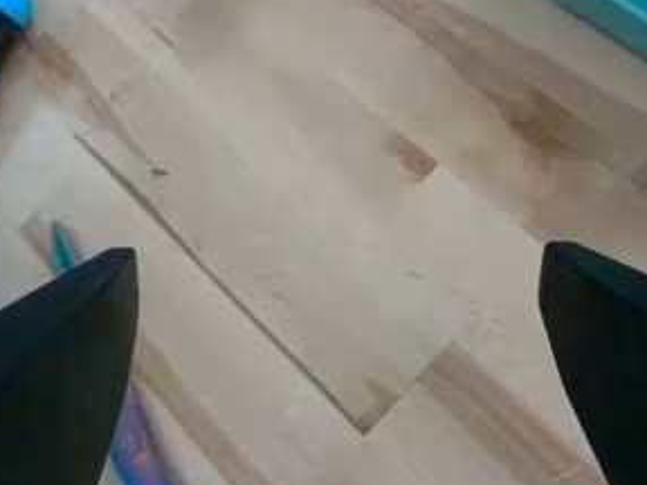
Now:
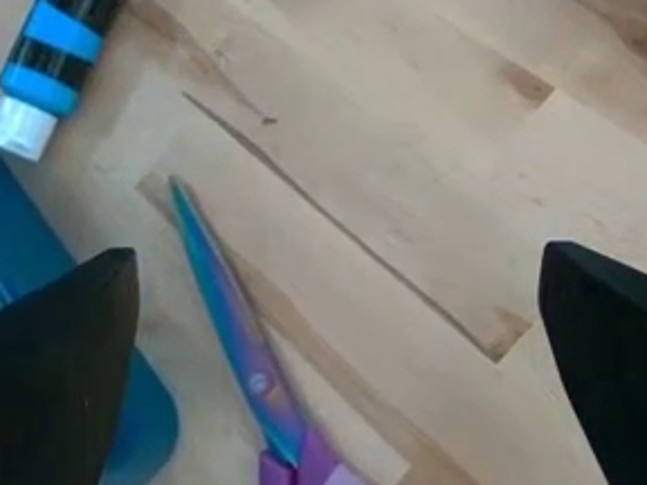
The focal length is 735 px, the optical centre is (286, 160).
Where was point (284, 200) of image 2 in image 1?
[167, 255]
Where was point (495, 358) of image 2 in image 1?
[363, 430]
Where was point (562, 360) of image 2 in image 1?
on the gripper
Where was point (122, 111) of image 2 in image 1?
[10, 149]
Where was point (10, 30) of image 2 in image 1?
out of view
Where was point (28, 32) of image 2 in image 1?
out of view
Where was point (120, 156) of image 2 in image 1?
[4, 196]
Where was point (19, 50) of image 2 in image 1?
out of view
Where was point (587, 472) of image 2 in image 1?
out of view
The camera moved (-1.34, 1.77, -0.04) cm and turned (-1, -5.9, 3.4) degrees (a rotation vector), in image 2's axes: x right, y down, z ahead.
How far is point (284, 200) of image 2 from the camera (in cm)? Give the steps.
Match in image 1: (167, 255)
Lens distortion: small
Corrected for the turn = (167, 255) rotated by (1, 5.9, -3.4) degrees = (249, 246)
Parallax in y = 246 − 200 = 46 px
Pixels from centre = 246 − 160 = 86 px
Depth = (focal length × move down − pixels from centre × move ahead) / parallax = (735 × 1.77 − 86 × (-0.04)) / 46 = (1300.95 − (-3.44)) / 46 = 1304.39 / 46 = 28.4 cm
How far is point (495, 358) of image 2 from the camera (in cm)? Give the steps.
Match in image 1: (363, 430)
Lens distortion: small
Corrected for the turn = (363, 430) rotated by (1, 5.9, -3.4) degrees = (456, 413)
Parallax in y = 413 − 358 = 55 px
Pixels from centre = 413 − 160 = 253 px
Depth = (focal length × move down − pixels from centre × move ahead) / parallax = (735 × 1.77 − 253 × (-0.04)) / 55 = (1300.95 − (-10.12)) / 55 = 1311.07 / 55 = 23.8 cm
